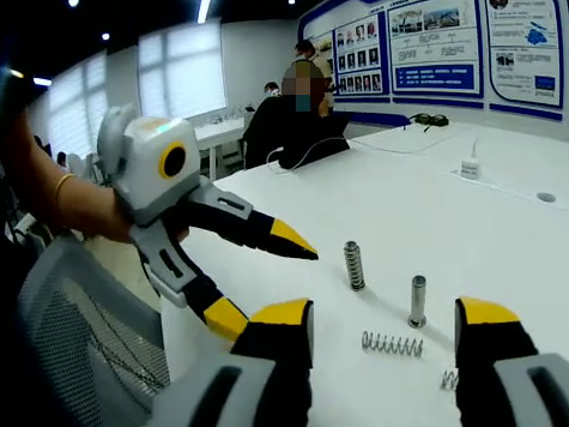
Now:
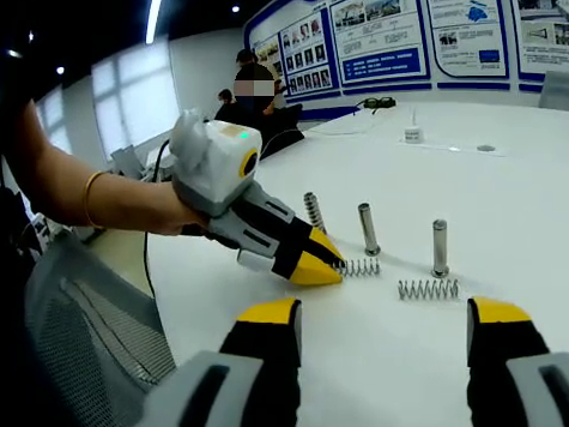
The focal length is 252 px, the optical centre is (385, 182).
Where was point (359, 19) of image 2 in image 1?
[417, 27]
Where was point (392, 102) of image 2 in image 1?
[445, 121]
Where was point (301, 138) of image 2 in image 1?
[345, 148]
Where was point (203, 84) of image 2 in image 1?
[252, 71]
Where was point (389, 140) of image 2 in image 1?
[442, 169]
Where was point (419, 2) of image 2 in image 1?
[479, 18]
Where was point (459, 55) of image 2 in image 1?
[514, 78]
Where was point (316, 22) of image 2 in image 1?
[373, 24]
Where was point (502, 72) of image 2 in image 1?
[556, 101]
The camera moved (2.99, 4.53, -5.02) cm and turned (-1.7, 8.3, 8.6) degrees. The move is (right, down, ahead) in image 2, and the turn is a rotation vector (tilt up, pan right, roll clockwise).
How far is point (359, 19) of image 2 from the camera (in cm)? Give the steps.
Same point in image 1: (417, 27)
Lens distortion: too large to triangulate
Estimated depth: about 234.3 cm
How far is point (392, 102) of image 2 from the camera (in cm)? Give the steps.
Same point in image 1: (445, 121)
Lens distortion: small
Without the rotation = (445, 121) rotated by (1.7, -8.3, -8.6) degrees = (398, 109)
Shift in y = 109 - 102 = 7 px, too small to triangulate
Estimated depth: about 113.8 cm
